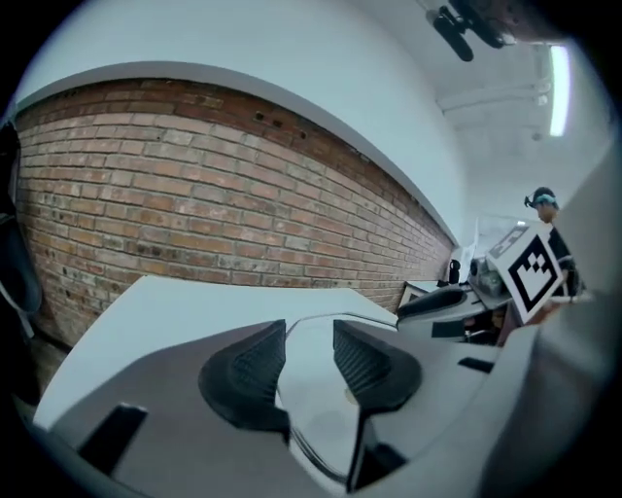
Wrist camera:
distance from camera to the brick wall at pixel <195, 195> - 16.8 in.
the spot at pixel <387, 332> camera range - 2.6 in.
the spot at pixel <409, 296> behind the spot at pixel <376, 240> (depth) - 12.9 in.
